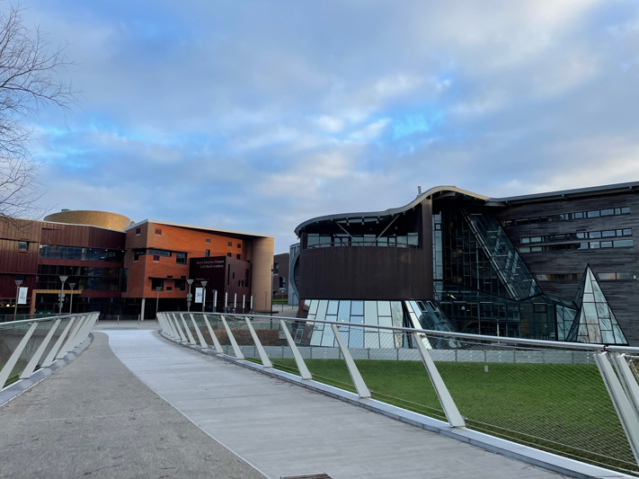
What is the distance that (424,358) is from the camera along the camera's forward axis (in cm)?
486

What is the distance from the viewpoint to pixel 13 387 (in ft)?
22.0

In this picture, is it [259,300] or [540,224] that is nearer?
[540,224]

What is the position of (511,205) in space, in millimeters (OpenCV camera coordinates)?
(16460, -2920, 38193)

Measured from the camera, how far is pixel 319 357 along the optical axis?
296 inches

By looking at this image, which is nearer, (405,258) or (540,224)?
(405,258)

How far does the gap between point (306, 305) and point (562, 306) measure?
56.9 feet

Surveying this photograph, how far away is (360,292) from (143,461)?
25498 millimetres

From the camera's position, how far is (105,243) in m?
57.2

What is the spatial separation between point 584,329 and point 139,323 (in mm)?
40682

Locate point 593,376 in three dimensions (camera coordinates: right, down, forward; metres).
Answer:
(2.14, 1.07, 3.48)

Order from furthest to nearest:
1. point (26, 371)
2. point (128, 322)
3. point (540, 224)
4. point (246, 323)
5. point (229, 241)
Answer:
1. point (229, 241)
2. point (128, 322)
3. point (540, 224)
4. point (246, 323)
5. point (26, 371)

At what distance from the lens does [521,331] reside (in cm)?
2963

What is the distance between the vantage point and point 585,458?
12.2ft

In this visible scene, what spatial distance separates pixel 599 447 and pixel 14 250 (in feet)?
193

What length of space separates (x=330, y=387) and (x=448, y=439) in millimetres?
2563

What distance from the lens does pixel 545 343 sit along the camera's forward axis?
373 cm

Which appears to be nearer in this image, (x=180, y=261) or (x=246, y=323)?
(x=246, y=323)

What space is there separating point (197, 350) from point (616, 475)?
11.6 m

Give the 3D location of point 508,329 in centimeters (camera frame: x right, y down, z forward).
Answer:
(1269, 604, 3000)

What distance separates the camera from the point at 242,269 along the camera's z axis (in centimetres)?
6519

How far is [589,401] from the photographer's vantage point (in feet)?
12.4

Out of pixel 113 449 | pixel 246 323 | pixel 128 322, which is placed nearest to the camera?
pixel 113 449
